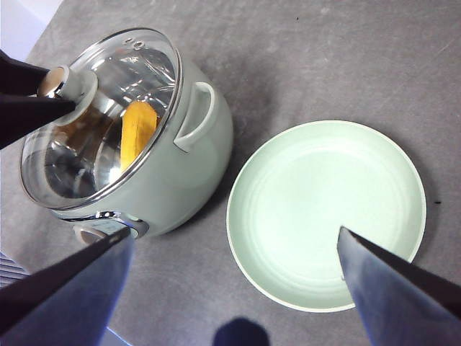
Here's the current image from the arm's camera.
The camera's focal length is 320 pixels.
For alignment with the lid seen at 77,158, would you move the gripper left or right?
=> Left
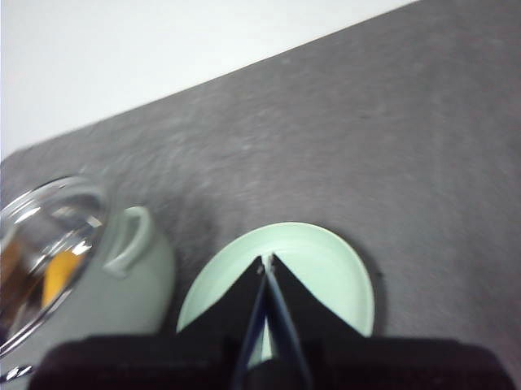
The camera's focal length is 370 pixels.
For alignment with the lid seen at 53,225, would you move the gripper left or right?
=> Left
